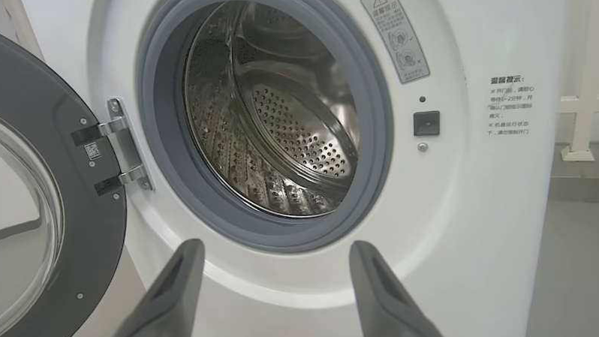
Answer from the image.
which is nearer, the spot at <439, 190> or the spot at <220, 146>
The spot at <439, 190>
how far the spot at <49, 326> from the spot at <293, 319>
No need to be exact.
13 in
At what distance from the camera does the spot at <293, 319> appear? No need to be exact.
20 in
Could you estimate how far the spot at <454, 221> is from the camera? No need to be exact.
14 in
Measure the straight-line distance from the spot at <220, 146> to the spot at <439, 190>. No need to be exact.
20 in
